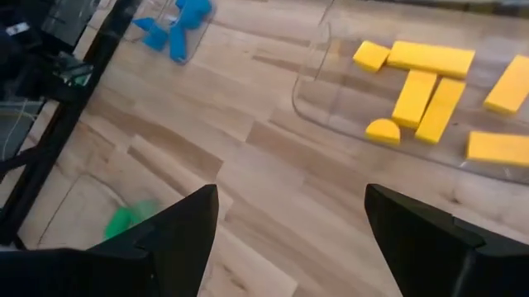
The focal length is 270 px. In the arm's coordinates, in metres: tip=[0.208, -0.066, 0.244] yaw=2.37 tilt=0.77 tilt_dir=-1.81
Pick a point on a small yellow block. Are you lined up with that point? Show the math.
Small yellow block: at (372, 54)
Where the gripper would land if it went straight down: (372, 217)
Offset right in the picture: about 0.024 m
Offset up in the picture: about 0.208 m
Picture right, in the arm's axes = (cos(yaw), sin(yaw)) = (cos(2.37), sin(2.37)) = (-0.717, 0.697)
Picture up, in the arm's axes = (-sin(yaw), cos(yaw)) = (-0.697, -0.717)
Move = offset right * picture right + offset up * picture up = 0.024 * (-0.717, 0.697) + 0.208 * (-0.697, -0.717) = (-0.162, -0.132) m
Target = tip + move = (0.208, -0.066) + (-0.162, -0.132) = (0.046, -0.198) m
Length of the move = sqrt((-0.162)^2 + (-0.132)^2) = 0.209 m
Lined up (within 0.02 m)? 0.209 >= 0.02, so no
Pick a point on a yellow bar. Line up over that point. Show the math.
Yellow bar: at (445, 60)
Where the gripper would land if it went straight down: (372, 217)
Offset right in the picture: about 0.102 m
Offset up in the picture: about 0.179 m
Picture right, in the arm's axes = (cos(yaw), sin(yaw)) = (cos(2.37), sin(2.37)) = (-0.717, 0.697)
Picture up, in the arm's axes = (-sin(yaw), cos(yaw)) = (-0.697, -0.717)
Move = offset right * picture right + offset up * picture up = 0.102 * (-0.717, 0.697) + 0.179 * (-0.697, -0.717) = (-0.198, -0.057) m
Target = tip + move = (0.208, -0.066) + (-0.198, -0.057) = (0.010, -0.123) m
Length of the move = sqrt((-0.198)^2 + (-0.057)^2) = 0.206 m
Lined up before the move (within 0.02 m)? 0.206 >= 0.02, so no
